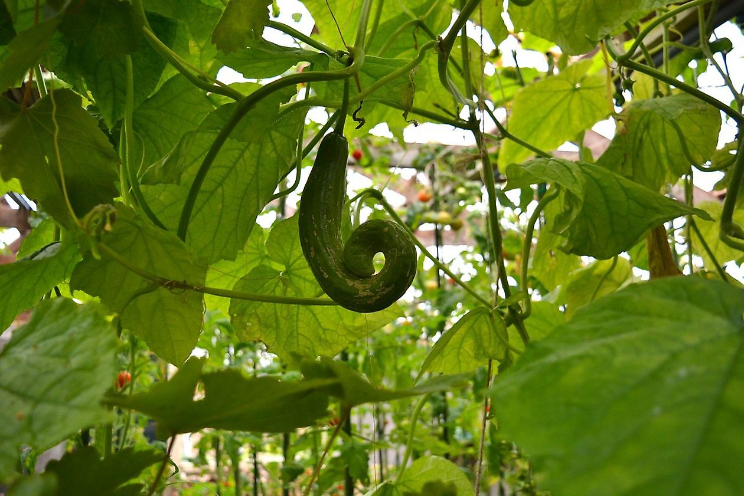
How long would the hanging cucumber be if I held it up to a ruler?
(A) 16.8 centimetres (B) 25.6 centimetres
A
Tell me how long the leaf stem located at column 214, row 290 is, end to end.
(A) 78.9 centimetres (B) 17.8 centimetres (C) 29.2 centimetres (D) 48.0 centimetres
B
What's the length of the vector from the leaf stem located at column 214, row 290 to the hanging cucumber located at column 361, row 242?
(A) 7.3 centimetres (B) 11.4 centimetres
B
